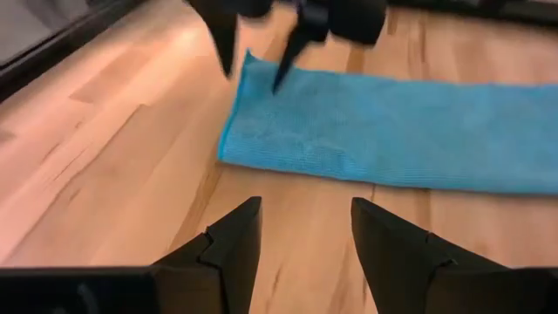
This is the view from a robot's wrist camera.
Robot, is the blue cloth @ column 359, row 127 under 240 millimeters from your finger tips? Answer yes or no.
Yes.
